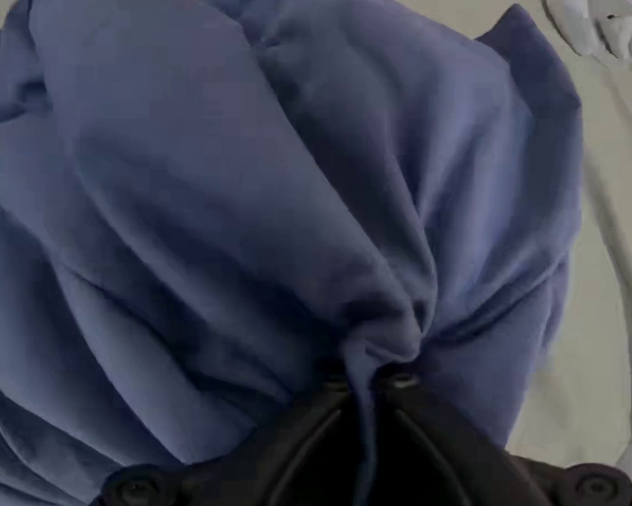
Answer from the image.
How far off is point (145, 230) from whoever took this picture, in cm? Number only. 10.0
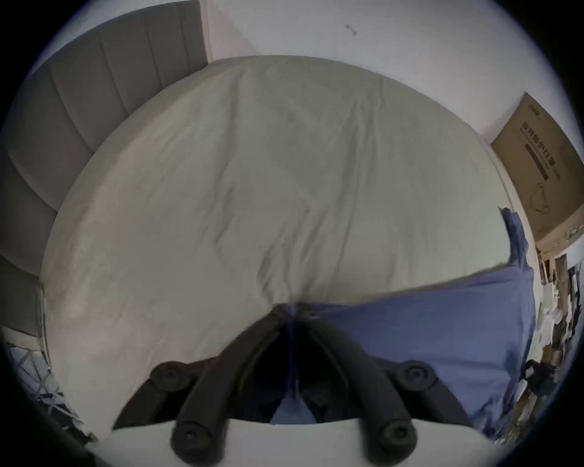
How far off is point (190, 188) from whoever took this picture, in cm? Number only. 14.7
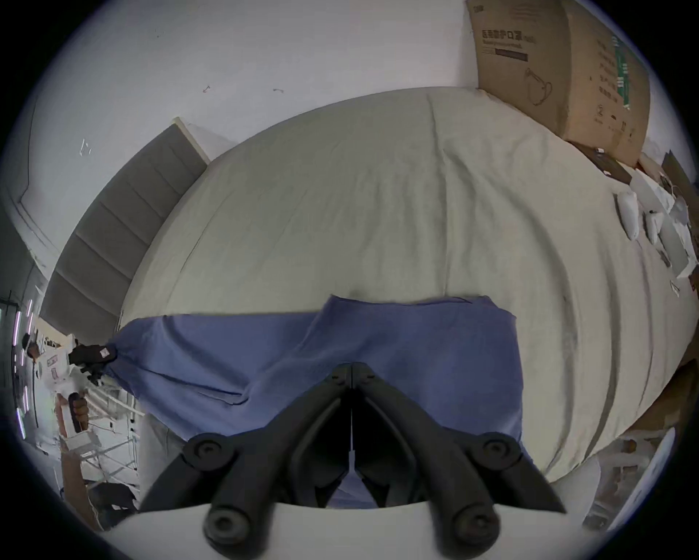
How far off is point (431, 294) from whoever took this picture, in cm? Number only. 17.9
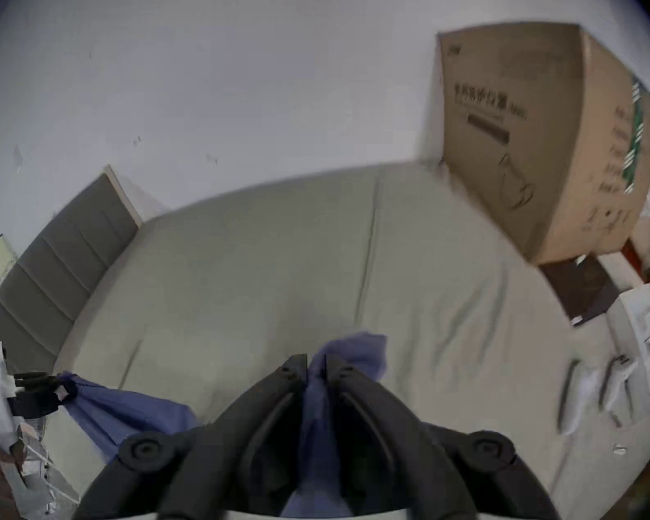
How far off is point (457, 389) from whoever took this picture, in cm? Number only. 27.2
